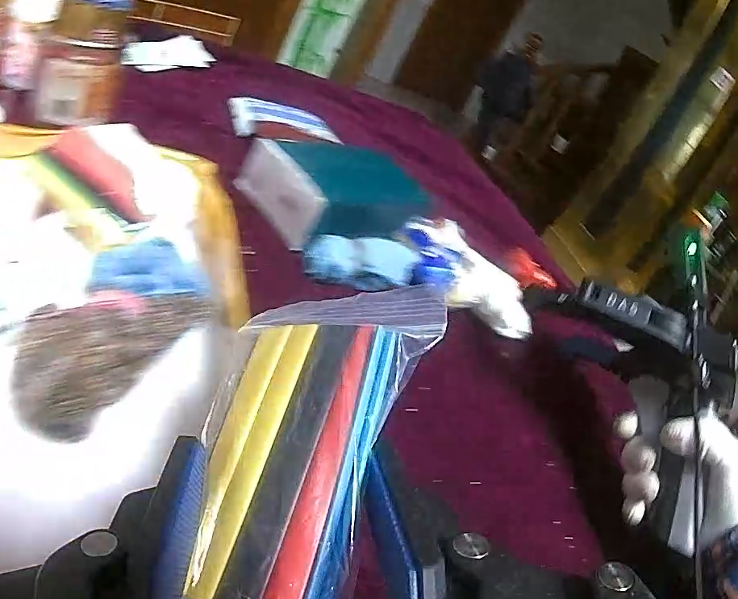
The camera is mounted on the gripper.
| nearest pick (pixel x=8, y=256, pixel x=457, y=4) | Pixel x=8, y=256. |
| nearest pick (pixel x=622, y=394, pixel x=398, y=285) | Pixel x=398, y=285. |
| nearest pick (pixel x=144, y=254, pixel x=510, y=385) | Pixel x=144, y=254. |
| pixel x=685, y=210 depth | 201.8 cm. |
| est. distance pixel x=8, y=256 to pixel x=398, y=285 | 25.8 cm. |
